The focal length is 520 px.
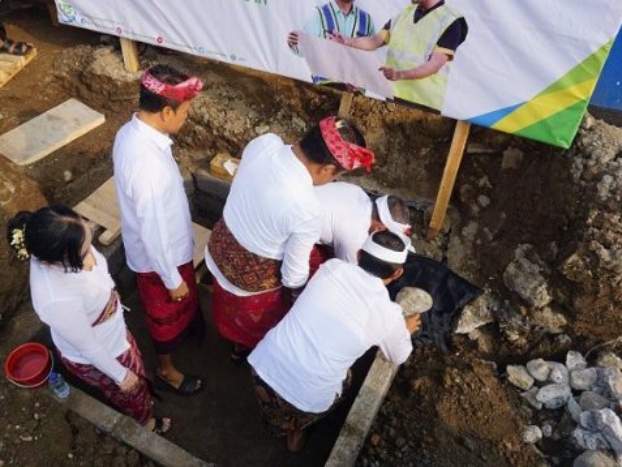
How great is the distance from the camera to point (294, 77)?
4.77m

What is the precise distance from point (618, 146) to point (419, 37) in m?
1.69

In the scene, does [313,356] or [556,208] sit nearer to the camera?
[313,356]

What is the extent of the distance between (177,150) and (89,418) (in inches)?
115

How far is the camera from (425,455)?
11.8 feet

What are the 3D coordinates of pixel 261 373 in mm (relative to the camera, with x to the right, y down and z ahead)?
(-312, 875, 3257)

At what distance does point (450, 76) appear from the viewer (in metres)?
4.10

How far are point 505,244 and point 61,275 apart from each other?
3502 mm

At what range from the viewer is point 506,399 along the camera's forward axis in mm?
3955

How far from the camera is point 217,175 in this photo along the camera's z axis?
16.8 feet

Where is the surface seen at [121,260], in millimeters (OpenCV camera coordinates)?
(-1737, 245, 4690)

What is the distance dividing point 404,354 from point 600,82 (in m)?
2.97

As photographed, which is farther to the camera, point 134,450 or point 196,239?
point 196,239

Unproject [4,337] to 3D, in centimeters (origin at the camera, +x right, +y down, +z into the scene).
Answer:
(-229, 77, 374)

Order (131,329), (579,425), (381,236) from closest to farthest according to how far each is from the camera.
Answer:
1. (381,236)
2. (579,425)
3. (131,329)

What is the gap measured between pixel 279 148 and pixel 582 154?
2.54 metres

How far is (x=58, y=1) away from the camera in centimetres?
528

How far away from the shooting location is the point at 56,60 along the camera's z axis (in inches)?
231

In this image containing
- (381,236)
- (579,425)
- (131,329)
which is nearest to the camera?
(381,236)

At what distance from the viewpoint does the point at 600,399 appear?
3893 millimetres

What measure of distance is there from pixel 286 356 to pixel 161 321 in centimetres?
119

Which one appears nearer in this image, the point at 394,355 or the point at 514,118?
the point at 394,355

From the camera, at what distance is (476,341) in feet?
14.5
